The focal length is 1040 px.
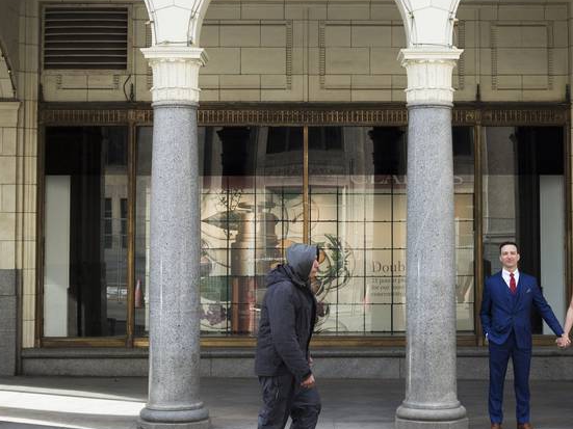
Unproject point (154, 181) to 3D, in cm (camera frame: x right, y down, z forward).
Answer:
(-133, -34, 1062)

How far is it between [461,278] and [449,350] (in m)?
4.44

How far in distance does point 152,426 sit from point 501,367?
11.5ft

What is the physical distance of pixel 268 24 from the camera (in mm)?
14473

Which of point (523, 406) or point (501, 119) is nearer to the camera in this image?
point (523, 406)

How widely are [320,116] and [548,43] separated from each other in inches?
133

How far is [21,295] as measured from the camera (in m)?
14.5

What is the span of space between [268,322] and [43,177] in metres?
7.67

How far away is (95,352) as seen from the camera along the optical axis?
566 inches

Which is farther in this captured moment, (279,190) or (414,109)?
(279,190)

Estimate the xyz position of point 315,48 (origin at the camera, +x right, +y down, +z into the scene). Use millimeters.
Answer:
(406, -2322, 14422)

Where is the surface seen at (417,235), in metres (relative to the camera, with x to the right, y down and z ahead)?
(1.31, 0.21, 10.29)

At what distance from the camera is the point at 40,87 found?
14.6m

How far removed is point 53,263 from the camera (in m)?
14.8

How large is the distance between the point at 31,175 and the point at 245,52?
3404 millimetres

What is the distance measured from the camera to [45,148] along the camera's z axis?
14.7 meters

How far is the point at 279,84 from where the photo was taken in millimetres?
14441

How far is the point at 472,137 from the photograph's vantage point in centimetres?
1445

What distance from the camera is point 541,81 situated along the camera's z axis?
14319 millimetres

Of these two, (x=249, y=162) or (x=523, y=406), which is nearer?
(x=523, y=406)

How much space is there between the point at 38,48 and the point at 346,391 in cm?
635
